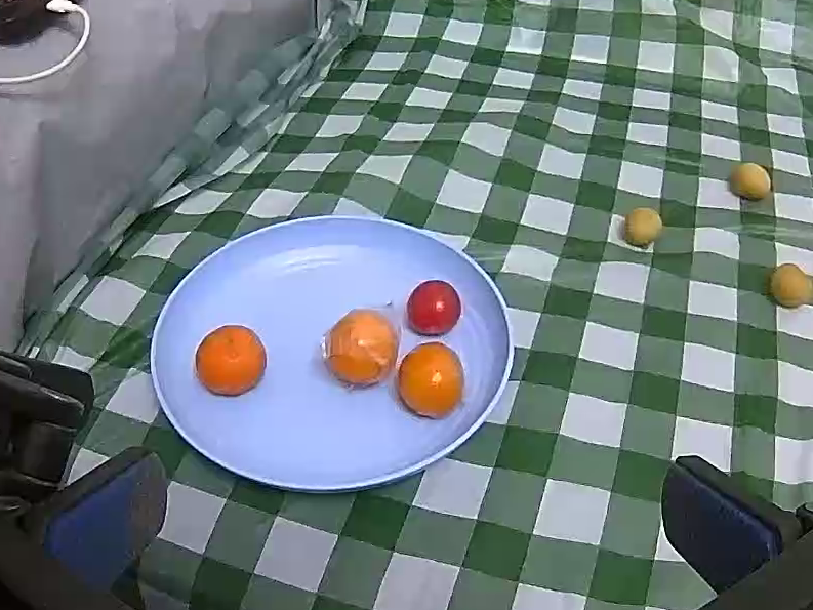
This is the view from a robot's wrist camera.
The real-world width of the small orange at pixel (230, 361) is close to 0.038 metres.
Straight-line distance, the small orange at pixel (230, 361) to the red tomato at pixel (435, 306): 0.118 metres.
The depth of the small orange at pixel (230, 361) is 0.397 metres.
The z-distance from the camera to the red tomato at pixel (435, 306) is 0.432 metres.
